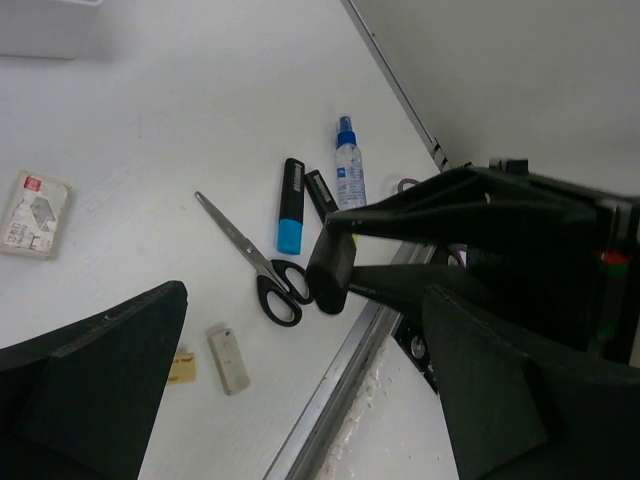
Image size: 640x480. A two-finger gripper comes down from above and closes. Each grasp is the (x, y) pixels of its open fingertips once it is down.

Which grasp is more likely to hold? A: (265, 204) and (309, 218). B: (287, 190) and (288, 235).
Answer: A

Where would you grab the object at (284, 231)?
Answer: [[265, 194], [309, 209]]

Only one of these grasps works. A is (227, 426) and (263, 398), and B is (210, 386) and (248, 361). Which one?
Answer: B

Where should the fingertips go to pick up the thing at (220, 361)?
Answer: [[205, 372], [246, 351]]

